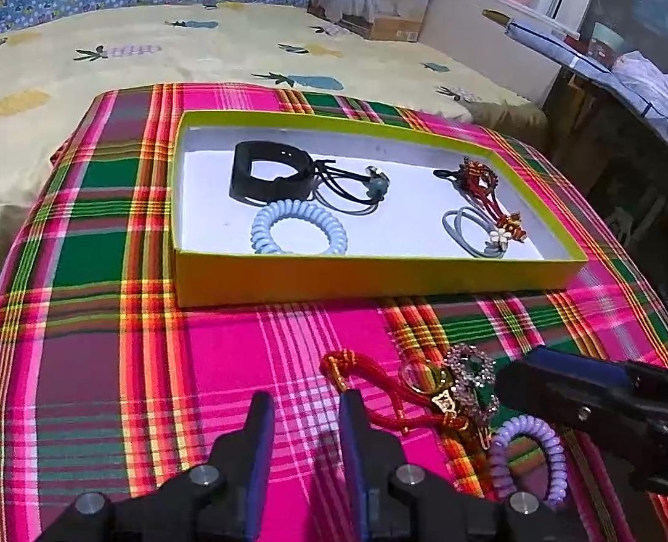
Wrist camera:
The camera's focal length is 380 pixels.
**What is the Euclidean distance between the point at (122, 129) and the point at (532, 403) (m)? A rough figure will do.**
0.32

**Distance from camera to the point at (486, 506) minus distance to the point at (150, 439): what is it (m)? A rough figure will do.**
-0.05

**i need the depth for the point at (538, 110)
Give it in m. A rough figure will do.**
1.09

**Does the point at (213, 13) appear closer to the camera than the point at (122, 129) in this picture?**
nope

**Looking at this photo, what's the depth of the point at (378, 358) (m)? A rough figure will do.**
0.17

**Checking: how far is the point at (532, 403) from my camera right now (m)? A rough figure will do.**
0.12

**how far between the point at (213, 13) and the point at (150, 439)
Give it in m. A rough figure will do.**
1.34

